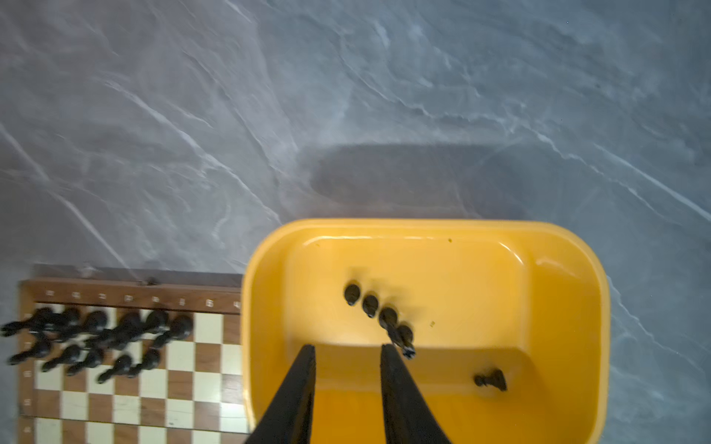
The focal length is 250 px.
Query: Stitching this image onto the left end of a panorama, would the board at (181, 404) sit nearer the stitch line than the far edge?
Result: No
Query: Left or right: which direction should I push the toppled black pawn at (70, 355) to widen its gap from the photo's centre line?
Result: Left
